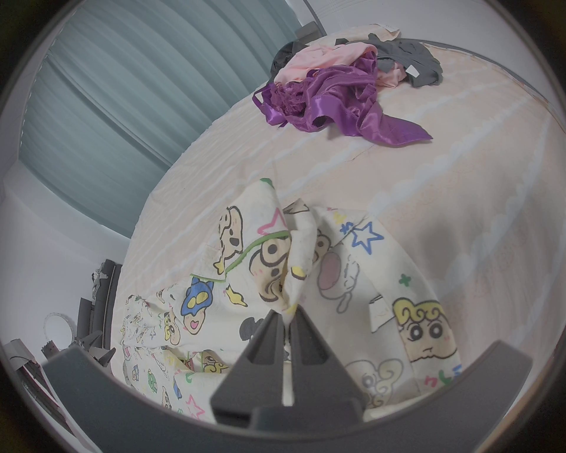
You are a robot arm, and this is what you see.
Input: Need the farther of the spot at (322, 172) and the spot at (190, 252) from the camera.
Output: spot at (190, 252)
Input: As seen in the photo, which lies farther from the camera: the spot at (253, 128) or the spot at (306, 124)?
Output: spot at (253, 128)
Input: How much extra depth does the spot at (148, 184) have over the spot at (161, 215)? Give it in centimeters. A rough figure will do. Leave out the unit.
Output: 86
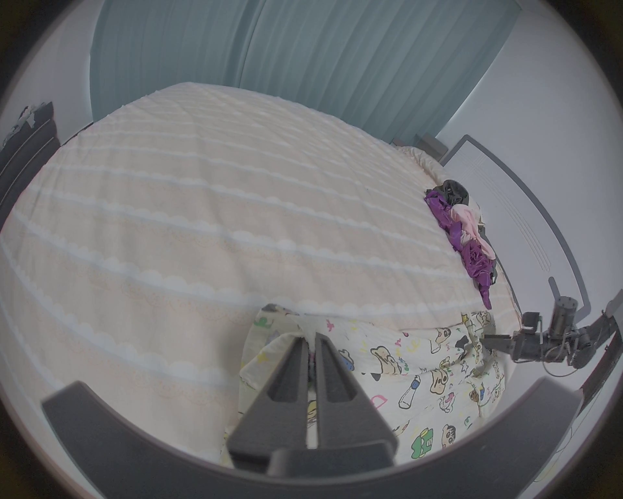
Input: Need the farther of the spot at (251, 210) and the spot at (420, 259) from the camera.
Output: spot at (420, 259)
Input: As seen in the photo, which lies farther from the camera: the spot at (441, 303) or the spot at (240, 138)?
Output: spot at (240, 138)
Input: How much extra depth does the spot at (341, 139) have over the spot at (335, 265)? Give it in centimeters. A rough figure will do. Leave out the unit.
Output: 37
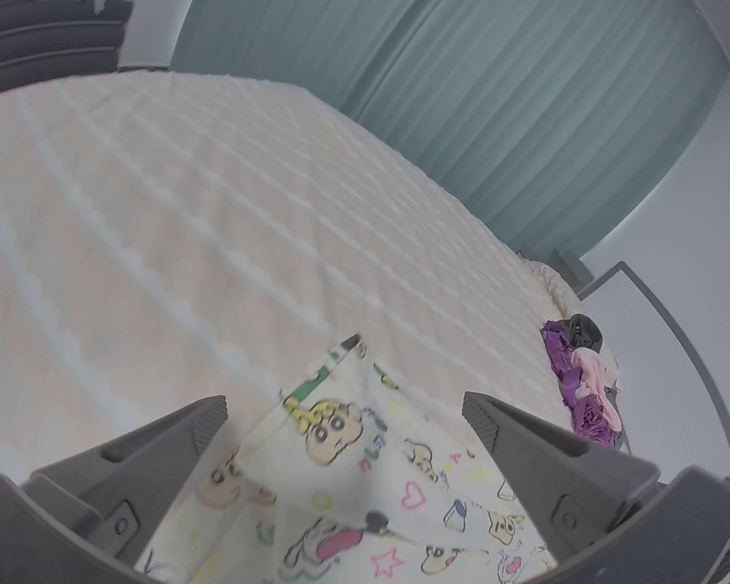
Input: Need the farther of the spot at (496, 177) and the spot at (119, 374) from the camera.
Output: spot at (496, 177)
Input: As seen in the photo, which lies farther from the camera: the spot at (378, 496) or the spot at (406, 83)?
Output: spot at (406, 83)
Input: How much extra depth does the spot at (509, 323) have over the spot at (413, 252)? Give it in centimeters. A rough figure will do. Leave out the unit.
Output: 8
